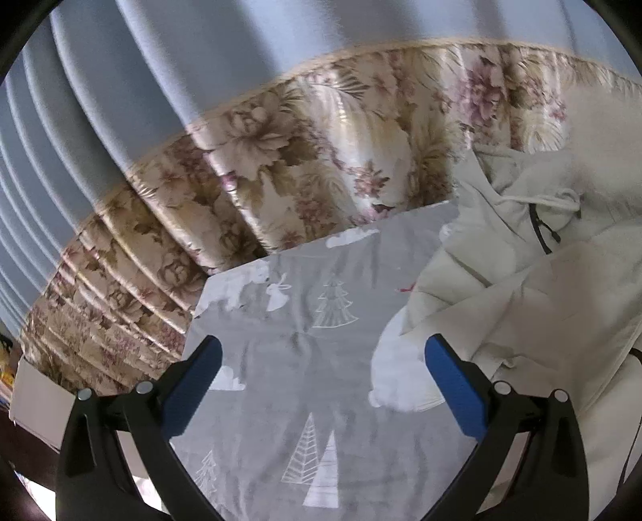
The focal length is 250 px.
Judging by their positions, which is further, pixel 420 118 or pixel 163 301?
pixel 163 301

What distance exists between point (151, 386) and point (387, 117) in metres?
0.365

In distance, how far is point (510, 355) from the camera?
0.479 ft

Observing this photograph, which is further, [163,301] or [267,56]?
[163,301]

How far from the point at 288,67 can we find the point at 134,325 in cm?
70.9

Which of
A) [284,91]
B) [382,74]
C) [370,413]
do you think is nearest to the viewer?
[370,413]

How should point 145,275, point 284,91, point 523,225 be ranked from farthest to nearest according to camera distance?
point 145,275 > point 284,91 > point 523,225

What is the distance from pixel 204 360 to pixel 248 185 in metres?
0.317

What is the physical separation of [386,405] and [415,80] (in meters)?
0.472

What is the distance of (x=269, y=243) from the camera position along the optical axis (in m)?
0.431

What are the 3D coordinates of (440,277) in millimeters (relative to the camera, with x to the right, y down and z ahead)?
(122, 14, 231)

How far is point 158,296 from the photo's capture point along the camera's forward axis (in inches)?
19.09

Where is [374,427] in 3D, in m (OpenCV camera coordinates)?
(0.049, 0.151, 0.186)

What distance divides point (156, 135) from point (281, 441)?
467 mm

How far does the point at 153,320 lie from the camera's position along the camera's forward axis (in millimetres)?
572

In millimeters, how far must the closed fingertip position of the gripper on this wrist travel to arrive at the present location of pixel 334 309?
169

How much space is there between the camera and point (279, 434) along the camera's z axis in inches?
8.26

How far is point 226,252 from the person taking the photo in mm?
463

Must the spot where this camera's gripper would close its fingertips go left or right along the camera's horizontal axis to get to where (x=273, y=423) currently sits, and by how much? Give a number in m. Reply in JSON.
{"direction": "left", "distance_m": 0.051}

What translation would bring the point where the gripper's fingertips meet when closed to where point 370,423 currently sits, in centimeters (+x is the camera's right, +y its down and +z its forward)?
(4.6, 11.4, 6.0)

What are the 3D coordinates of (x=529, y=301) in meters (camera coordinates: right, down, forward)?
(0.181, 0.034, 0.156)

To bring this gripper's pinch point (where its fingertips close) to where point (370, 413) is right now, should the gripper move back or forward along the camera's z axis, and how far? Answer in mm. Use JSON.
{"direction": "forward", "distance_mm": 67}

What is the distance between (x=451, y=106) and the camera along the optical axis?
0.330m

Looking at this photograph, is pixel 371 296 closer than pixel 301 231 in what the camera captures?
Yes

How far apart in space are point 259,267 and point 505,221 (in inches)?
14.85

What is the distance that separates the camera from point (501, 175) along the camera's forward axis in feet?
0.907

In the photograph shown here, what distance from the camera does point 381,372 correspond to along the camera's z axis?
0.728 feet
